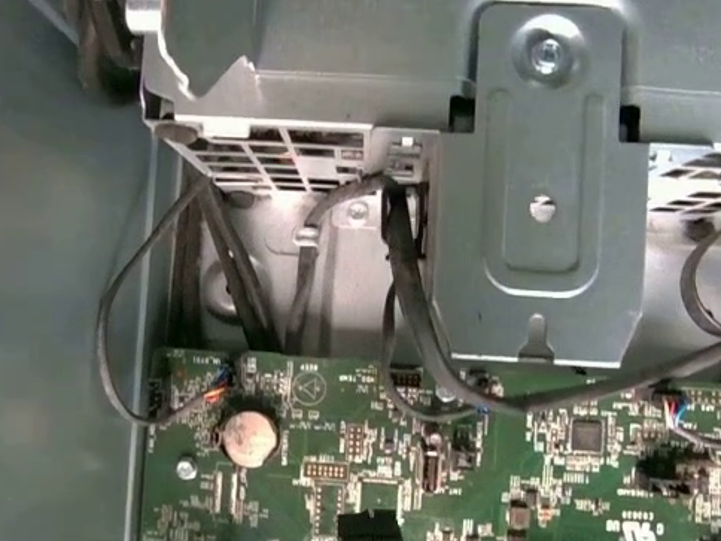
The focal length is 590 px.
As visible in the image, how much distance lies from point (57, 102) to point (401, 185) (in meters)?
0.093

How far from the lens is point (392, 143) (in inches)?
6.00

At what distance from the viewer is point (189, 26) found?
0.312 ft

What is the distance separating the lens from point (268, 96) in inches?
5.63

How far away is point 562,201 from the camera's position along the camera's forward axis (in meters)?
0.139

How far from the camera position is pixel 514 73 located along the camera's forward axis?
0.463 ft

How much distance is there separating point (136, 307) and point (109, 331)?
23mm

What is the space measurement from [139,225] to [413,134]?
0.359ft

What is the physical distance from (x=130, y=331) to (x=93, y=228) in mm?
46

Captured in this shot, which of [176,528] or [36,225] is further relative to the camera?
[176,528]

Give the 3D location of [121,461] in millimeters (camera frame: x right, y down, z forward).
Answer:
(-84, 67, 201)

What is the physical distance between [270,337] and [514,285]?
11.7 centimetres

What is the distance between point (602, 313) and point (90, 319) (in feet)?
0.465

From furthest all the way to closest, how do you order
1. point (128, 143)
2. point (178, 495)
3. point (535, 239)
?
point (178, 495), point (128, 143), point (535, 239)

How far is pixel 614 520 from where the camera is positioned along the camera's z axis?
0.214 metres

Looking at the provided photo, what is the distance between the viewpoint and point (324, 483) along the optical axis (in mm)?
215

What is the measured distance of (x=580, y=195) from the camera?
13.9 cm

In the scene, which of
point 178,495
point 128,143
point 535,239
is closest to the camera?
point 535,239

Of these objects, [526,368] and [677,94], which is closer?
[677,94]

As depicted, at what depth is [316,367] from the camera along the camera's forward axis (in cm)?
21.8

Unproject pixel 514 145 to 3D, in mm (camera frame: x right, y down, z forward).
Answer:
(36, -29, 140)

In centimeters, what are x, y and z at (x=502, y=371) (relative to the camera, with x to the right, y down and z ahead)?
(5.2, 3.7, 21.8)

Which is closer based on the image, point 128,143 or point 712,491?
point 128,143
